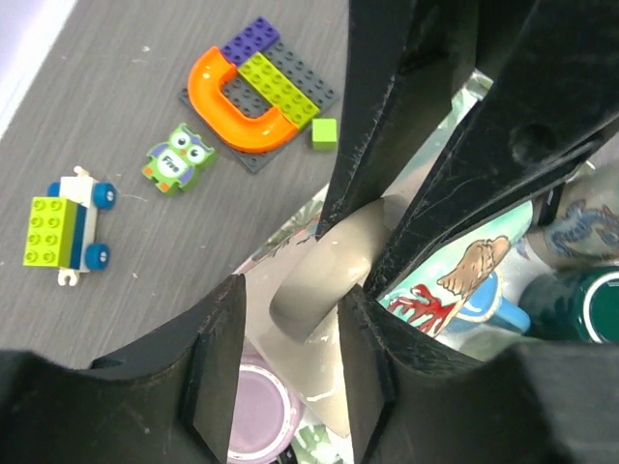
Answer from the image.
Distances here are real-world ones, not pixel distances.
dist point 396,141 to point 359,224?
Approximately 29 millimeters.

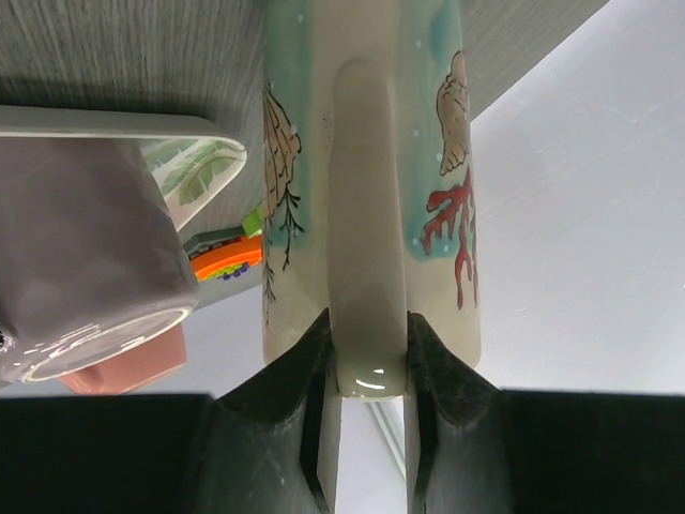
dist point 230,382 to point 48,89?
Approximately 785 millimeters.

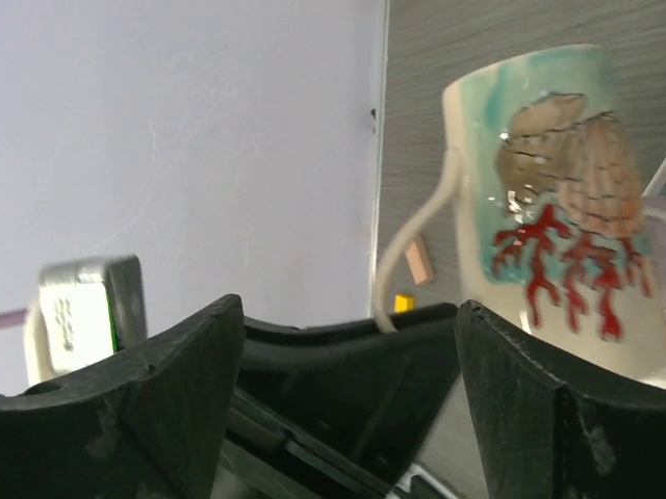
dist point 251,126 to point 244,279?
Approximately 219 millimeters.

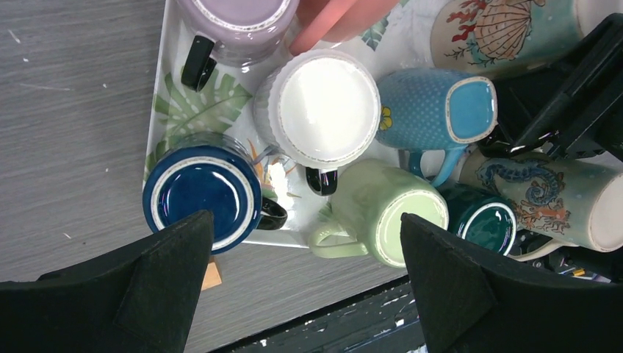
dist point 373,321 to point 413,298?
Approximately 60 millimeters.

